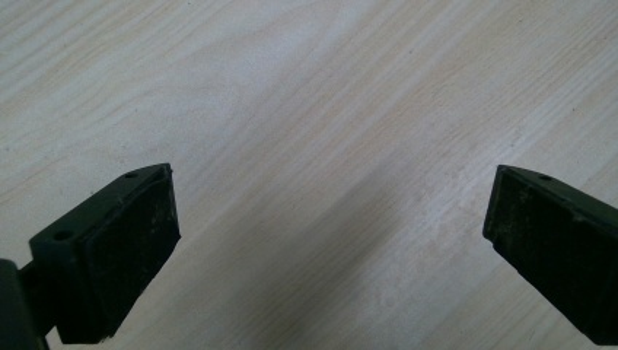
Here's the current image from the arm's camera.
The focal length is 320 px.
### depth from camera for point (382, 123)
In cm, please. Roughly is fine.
Its depth is about 14 cm.

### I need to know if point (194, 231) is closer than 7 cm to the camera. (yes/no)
No

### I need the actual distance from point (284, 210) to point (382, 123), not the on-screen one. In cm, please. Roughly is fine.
I get 6 cm.

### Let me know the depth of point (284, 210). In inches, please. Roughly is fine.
5 in from the camera.

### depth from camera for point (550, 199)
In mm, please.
Estimated at 71 mm.

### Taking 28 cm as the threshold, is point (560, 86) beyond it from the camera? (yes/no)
No

